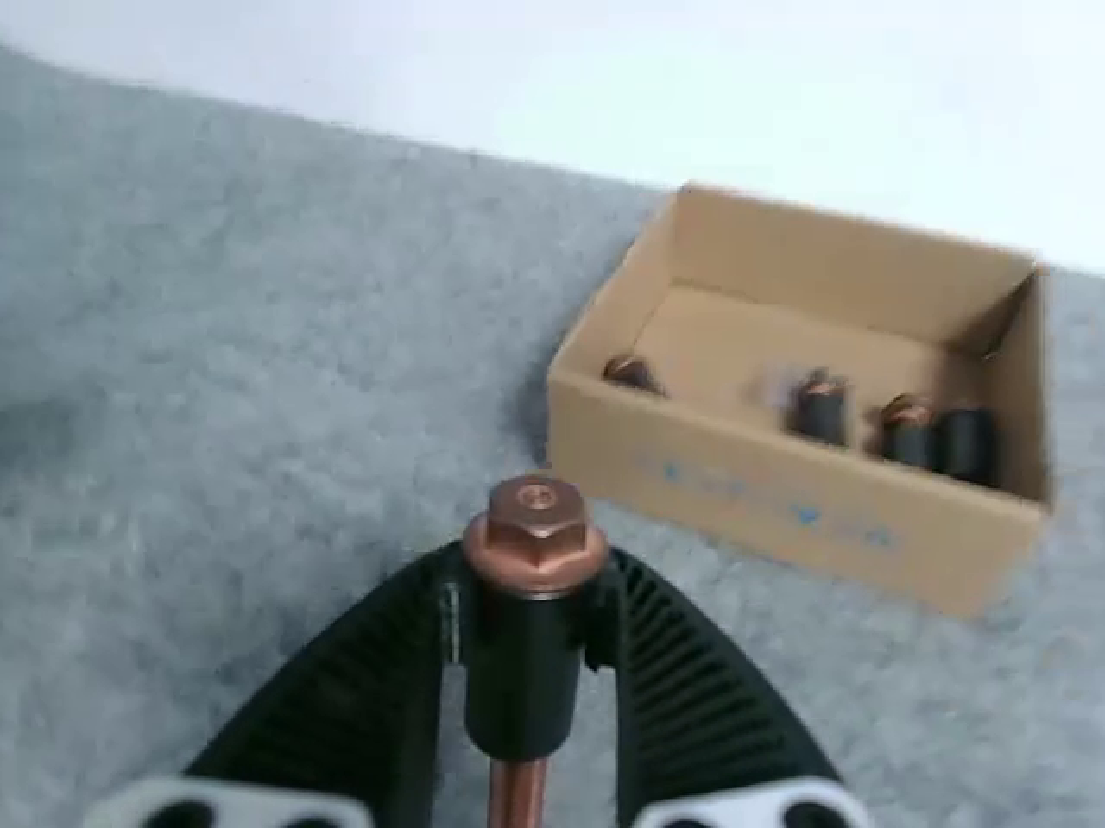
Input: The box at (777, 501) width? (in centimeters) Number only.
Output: 15.1
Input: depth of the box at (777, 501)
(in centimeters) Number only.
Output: 24.0
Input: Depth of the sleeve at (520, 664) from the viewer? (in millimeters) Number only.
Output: 117
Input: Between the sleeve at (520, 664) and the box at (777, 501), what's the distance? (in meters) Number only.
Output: 0.142
